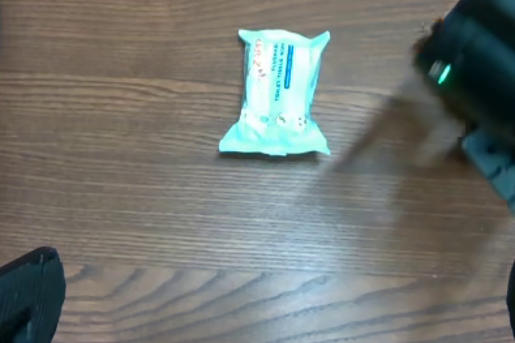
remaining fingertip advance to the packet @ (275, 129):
23.2 cm
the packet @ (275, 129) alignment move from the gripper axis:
left by 0.3 cm, down by 8.3 cm
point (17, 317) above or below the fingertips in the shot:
below
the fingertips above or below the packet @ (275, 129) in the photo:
below
